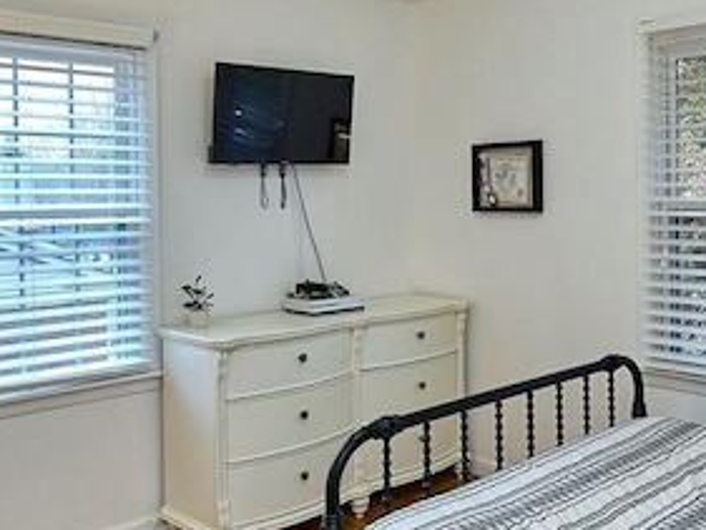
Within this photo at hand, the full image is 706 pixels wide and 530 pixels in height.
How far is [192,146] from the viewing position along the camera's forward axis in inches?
147

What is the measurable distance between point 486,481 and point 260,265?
6.25ft

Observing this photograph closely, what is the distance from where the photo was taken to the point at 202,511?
11.2ft

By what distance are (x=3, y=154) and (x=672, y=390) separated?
8.44 ft

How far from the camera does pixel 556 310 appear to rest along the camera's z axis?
3784 millimetres

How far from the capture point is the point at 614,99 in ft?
11.5

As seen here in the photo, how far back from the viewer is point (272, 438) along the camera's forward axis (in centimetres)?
346

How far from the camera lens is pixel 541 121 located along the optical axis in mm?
3824

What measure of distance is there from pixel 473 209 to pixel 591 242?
27.2 inches

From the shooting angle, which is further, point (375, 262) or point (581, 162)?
point (375, 262)

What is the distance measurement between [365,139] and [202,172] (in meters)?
0.88

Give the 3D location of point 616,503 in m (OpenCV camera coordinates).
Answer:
(0.64, 0.58, 2.08)

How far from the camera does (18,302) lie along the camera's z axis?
3304mm

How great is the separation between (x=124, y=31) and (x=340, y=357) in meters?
1.46

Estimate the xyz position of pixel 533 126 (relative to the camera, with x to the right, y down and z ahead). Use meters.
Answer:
(0.78, -0.59, 3.85)

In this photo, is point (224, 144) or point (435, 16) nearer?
point (224, 144)

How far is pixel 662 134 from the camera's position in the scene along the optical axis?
11.1ft

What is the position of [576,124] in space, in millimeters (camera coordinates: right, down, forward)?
(927, -577, 3673)

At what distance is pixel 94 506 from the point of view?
3504 mm

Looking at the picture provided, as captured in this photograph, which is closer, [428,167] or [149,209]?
[149,209]

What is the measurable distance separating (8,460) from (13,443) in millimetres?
64
